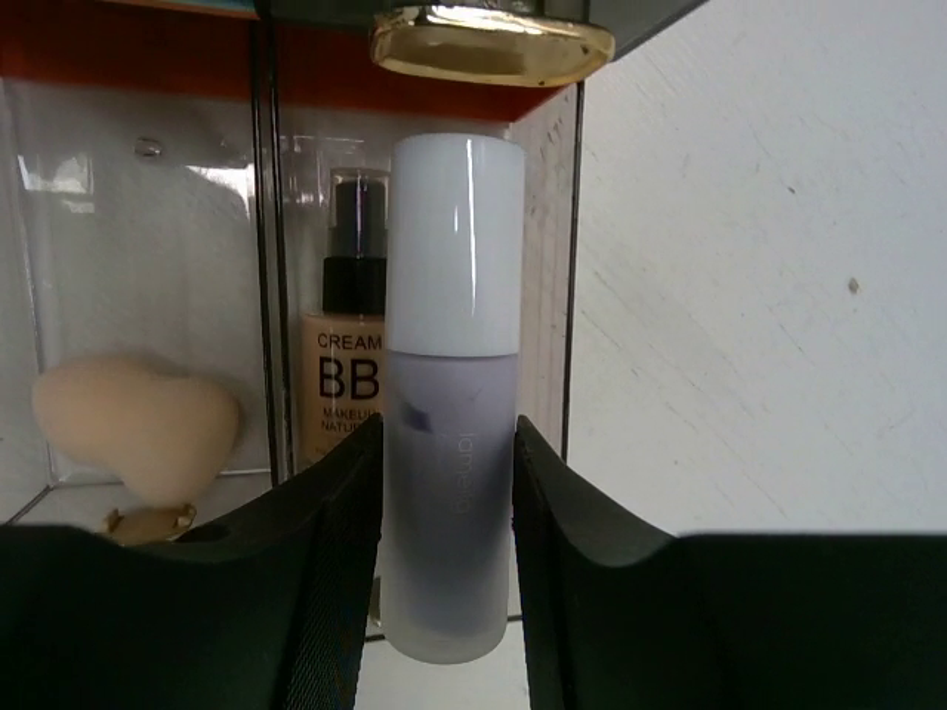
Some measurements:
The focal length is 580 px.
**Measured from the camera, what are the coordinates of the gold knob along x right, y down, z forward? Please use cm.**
[0.3, -5.1, 9.1]

